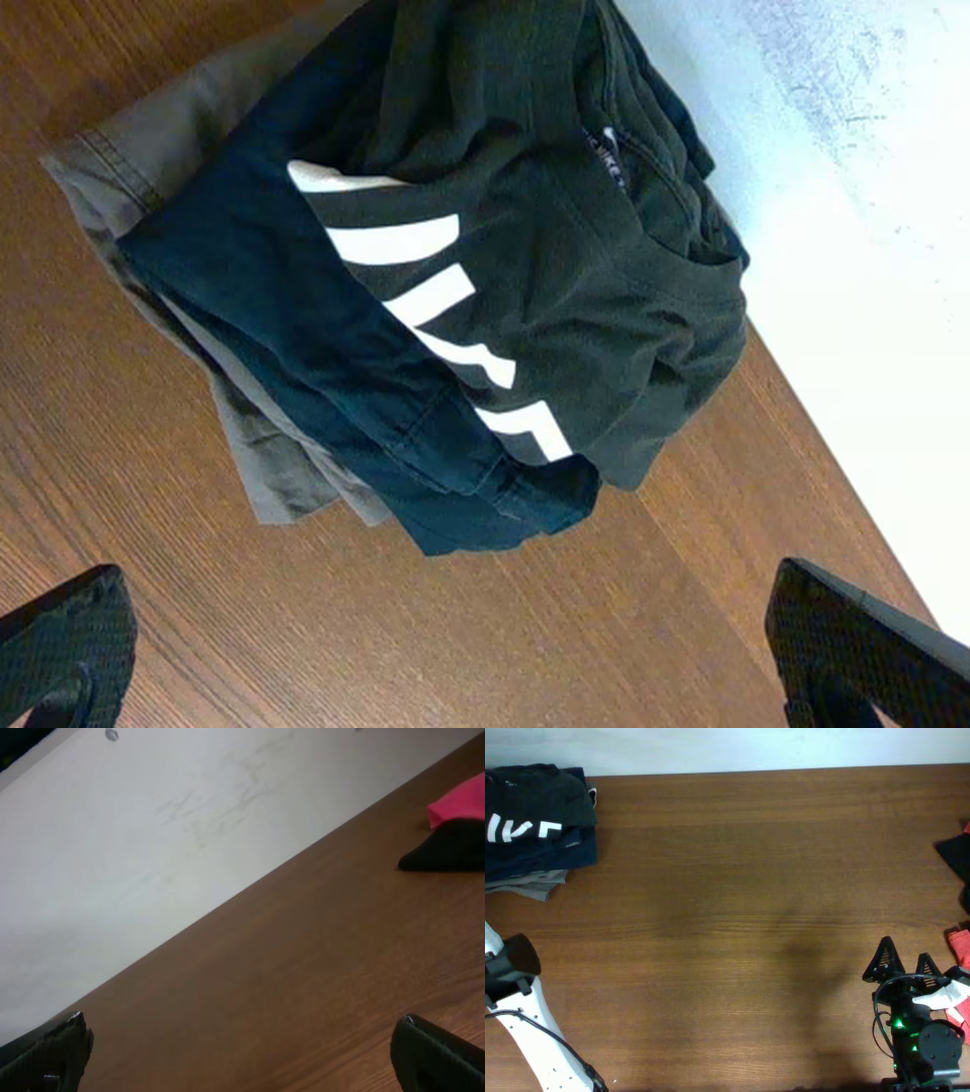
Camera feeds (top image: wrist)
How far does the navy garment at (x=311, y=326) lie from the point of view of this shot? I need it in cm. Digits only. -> 28.7
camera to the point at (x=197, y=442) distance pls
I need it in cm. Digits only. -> 34.0
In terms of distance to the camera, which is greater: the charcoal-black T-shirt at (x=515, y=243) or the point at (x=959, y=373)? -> point at (x=959, y=373)
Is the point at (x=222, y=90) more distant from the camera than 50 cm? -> No
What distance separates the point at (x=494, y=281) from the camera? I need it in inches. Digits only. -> 10.6
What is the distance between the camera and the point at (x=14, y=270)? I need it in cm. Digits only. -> 31.0
